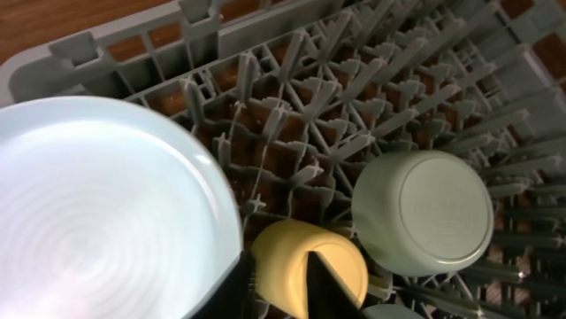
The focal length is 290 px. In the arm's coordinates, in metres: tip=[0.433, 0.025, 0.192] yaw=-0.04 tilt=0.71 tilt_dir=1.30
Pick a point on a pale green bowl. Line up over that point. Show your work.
Pale green bowl: at (424, 213)
Spot straight below the gripper: (244, 244)
Error right in the picture ~ 0.134 m
Error up in the picture ~ 0.025 m
Picture right, in the arm's axes = (cos(yaw), sin(yaw)) = (cos(-0.04), sin(-0.04)) = (0.999, -0.040)
Picture up, in the arm's axes = (-sin(yaw), cos(yaw)) = (0.040, 0.999)
Move = error right * picture right + error up * picture up = 0.134 * (0.999, -0.040) + 0.025 * (0.040, 0.999) = (0.135, 0.020) m
Target = tip + move = (0.433, 0.025) + (0.135, 0.020) = (0.568, 0.045) m
Length of the move = sqrt(0.135**2 + 0.020**2) = 0.136 m
Lined up already (within 0.02 m)? 0.136 >= 0.02, so no
